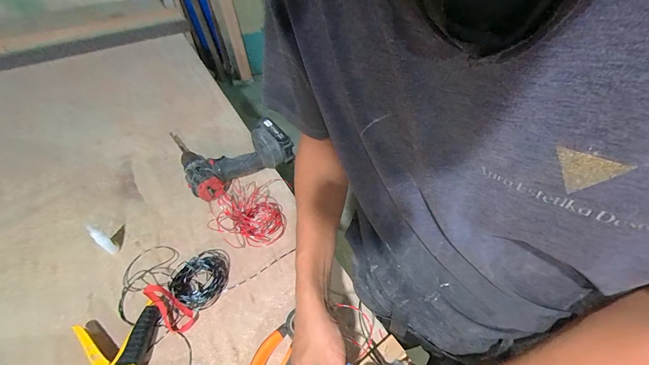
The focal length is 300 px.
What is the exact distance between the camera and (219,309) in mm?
508

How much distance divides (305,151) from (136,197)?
1.563 ft

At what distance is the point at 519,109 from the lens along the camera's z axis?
17.2 centimetres

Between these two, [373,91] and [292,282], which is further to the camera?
[292,282]

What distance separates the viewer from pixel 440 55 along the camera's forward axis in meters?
0.176

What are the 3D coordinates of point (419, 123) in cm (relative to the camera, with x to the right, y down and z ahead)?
(6.8, -4.3, 21.3)

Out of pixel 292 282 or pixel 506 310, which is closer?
pixel 506 310

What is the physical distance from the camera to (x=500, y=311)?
1.006 feet

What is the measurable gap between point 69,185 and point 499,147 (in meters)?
0.862

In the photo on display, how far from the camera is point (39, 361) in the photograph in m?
0.461

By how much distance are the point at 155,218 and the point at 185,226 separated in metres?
0.067

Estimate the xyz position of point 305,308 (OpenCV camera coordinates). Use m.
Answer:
(-0.022, 0.144, 0.338)

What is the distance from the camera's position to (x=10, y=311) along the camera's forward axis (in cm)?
50.4

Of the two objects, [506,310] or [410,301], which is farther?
[410,301]

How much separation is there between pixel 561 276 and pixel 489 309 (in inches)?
2.93

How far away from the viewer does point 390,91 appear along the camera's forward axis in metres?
0.219

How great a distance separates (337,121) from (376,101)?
56 millimetres

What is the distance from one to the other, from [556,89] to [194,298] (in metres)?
0.523

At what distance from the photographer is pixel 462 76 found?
17.9 centimetres

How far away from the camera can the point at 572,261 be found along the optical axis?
0.215 m

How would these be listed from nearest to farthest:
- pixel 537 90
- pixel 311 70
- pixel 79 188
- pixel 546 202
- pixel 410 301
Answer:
pixel 537 90 < pixel 546 202 < pixel 311 70 < pixel 410 301 < pixel 79 188

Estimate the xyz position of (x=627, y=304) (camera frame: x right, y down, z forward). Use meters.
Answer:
(0.262, 0.105, 0.257)

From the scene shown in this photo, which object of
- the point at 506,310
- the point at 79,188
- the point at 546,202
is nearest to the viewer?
the point at 546,202
